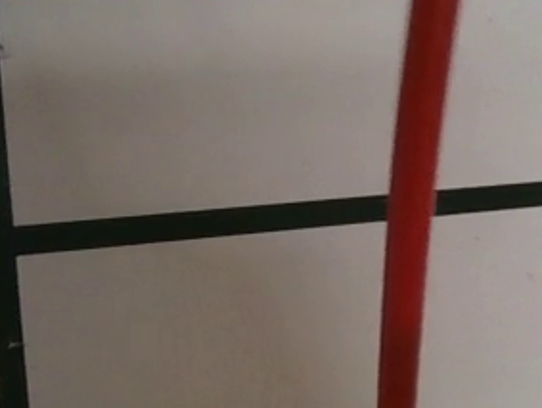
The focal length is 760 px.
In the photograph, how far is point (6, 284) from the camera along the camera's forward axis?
0.105 m

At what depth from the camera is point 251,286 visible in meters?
0.108

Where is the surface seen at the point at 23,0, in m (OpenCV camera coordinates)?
(-0.033, -0.028, 0.110)

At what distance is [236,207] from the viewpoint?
11.0cm

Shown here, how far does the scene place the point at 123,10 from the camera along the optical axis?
11.1 cm

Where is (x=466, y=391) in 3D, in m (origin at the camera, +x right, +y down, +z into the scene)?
(0.029, 0.028, 0.110)

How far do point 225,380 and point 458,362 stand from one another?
3.5 centimetres

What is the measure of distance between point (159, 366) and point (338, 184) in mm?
36

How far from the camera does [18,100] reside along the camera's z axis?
0.108 meters

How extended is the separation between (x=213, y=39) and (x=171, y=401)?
0.051m

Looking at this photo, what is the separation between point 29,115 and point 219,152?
2.6 cm

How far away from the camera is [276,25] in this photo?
0.373 ft

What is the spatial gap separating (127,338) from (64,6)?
47mm

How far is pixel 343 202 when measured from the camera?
0.365 feet

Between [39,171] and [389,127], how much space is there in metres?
0.050

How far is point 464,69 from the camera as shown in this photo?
0.117 metres

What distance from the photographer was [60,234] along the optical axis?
0.106 metres

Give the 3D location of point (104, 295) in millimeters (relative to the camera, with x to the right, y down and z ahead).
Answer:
(-22, 13, 106)
